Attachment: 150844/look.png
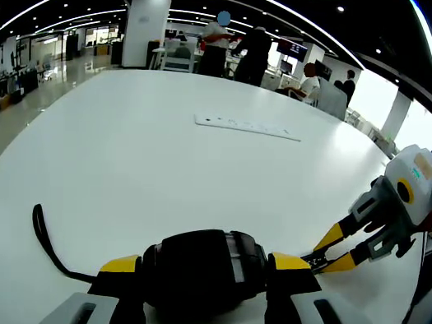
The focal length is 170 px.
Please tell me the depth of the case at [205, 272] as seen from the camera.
7 centimeters
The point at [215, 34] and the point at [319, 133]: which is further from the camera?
the point at [215, 34]
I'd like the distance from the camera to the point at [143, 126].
32 centimeters
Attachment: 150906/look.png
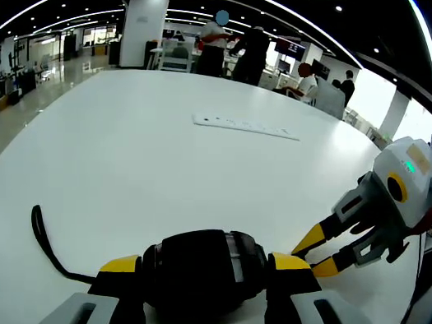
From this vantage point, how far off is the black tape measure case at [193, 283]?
7 centimeters
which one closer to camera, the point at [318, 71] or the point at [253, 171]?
the point at [253, 171]
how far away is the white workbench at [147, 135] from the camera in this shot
29 centimeters
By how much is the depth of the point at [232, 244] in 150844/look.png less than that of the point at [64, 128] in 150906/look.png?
17 centimeters
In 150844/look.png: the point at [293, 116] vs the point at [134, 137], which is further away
the point at [293, 116]
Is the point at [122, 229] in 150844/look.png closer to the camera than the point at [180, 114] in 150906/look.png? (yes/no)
yes
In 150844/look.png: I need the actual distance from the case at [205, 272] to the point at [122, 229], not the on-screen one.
13 centimeters
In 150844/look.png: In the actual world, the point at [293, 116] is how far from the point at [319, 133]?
12 centimeters
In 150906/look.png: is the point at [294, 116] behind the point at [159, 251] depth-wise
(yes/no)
yes
